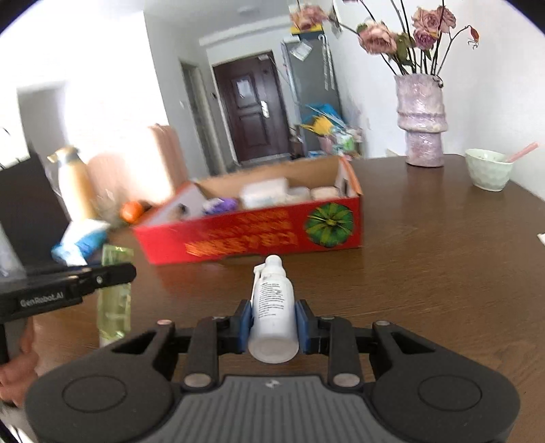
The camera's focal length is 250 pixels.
> How far does the camera sit from the spot at pixel [205, 150], in centimeters?
The spot at pixel [205, 150] is at a depth of 366.9 cm.
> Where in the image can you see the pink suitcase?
I can't find the pink suitcase in this picture.
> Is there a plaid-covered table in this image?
No.
